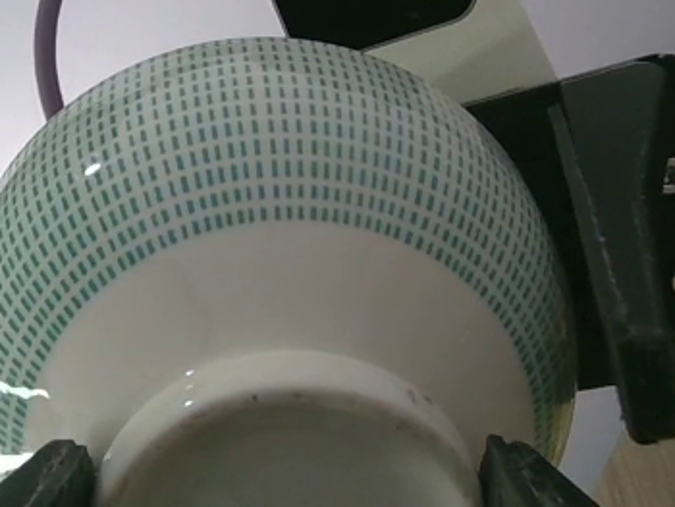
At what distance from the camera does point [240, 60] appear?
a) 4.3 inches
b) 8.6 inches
a) 4.3 inches
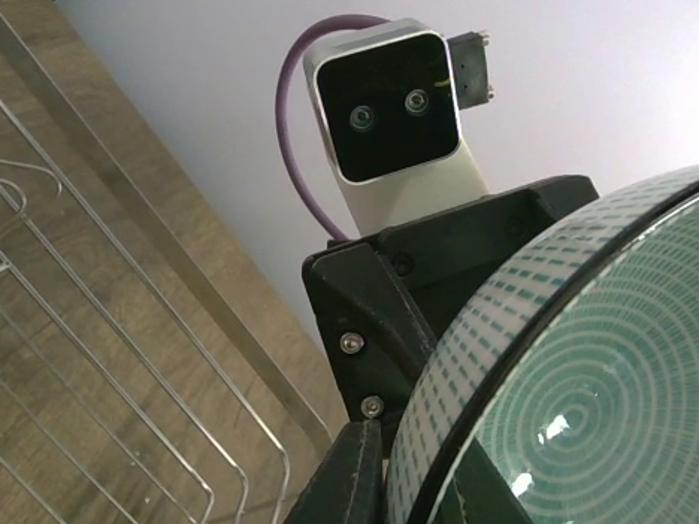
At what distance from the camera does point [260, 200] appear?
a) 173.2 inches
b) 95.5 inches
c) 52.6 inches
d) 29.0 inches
d) 29.0 inches
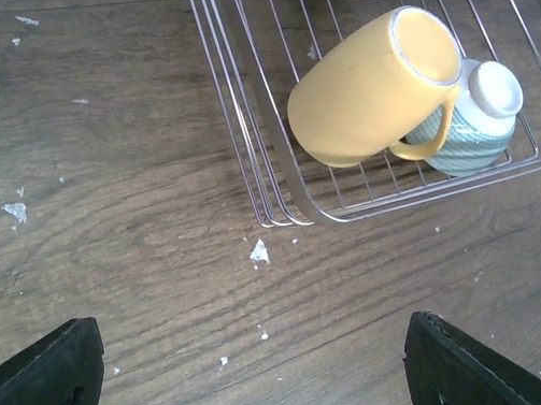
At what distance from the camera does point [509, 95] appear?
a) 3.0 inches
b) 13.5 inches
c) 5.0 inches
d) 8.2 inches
b) 13.5 inches
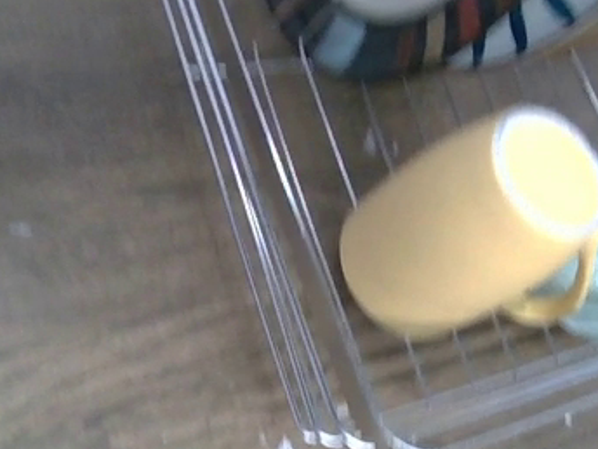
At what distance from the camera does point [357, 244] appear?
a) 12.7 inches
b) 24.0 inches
a) 12.7 inches
